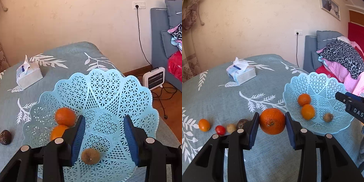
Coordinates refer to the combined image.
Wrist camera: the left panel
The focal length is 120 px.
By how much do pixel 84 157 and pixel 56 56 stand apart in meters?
0.453

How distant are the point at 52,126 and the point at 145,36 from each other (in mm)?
1448

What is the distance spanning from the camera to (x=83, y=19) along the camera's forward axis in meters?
0.993

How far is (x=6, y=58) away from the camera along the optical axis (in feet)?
3.237

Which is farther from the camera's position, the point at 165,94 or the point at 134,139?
the point at 165,94

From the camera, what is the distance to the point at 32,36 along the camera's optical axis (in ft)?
3.147

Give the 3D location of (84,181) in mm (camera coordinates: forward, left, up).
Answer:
(112, 11, -111)

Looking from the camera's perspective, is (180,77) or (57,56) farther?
(180,77)

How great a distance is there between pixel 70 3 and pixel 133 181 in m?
1.231

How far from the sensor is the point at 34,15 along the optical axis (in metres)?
0.844

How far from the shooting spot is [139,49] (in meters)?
1.313

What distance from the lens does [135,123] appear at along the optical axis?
0.163 m

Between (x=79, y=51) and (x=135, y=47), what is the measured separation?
1055mm

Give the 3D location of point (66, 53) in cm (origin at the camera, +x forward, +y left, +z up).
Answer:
(49.3, 10.9, 16.3)

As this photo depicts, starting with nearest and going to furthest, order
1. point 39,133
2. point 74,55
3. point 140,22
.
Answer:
point 39,133 < point 74,55 < point 140,22

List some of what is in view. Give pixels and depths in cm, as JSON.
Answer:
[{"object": "small heater", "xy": [154, 77], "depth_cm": 113.2}, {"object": "basket", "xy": [104, 74], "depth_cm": 22.6}, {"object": "brown fruit", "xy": [90, 156], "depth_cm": 14.4}]

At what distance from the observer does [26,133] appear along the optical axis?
17.3cm

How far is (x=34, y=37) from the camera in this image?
970mm
